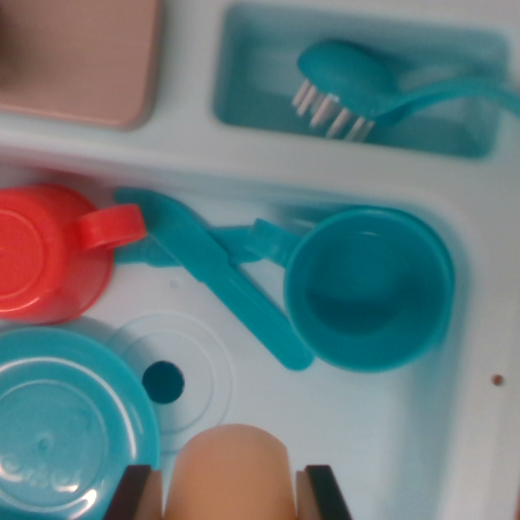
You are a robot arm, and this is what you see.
The small teal plastic saucepan at (370, 276) sits 284 mm from the camera.
The real-world width of the small teal plastic saucepan at (370, 276) is close to 58 mm.
